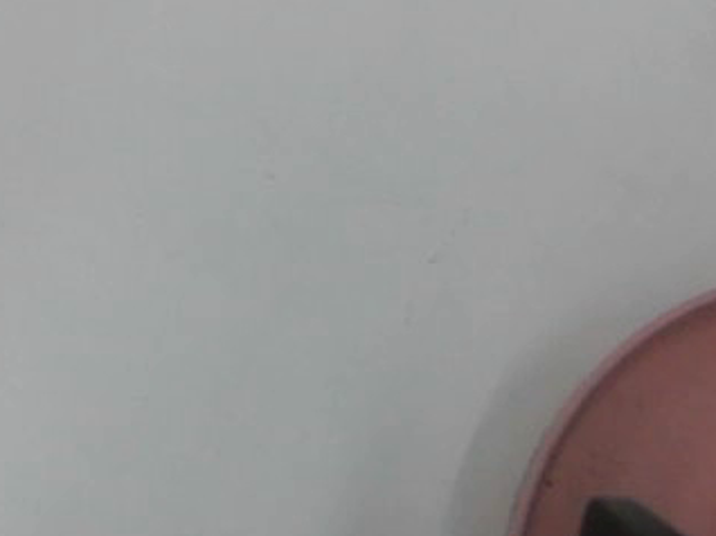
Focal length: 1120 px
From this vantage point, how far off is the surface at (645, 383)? 34.3 cm
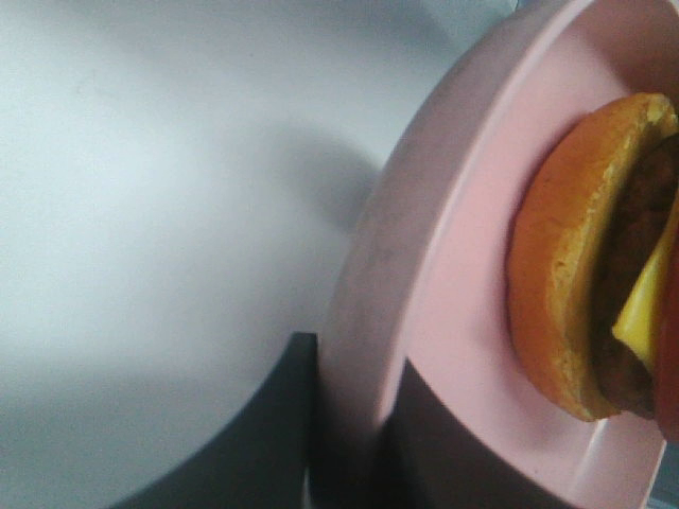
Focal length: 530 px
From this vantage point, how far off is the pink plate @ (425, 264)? 7.9 cm
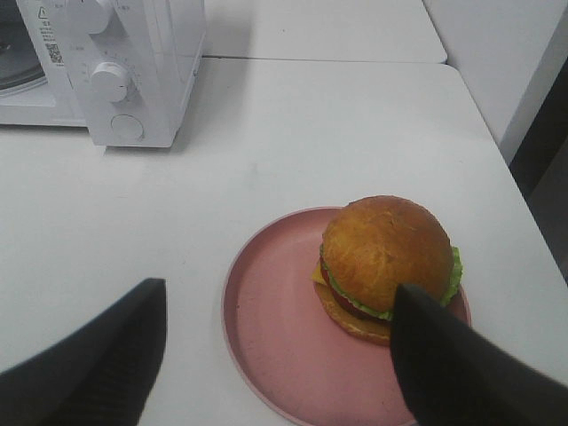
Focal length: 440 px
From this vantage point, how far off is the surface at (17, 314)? 38.7 cm
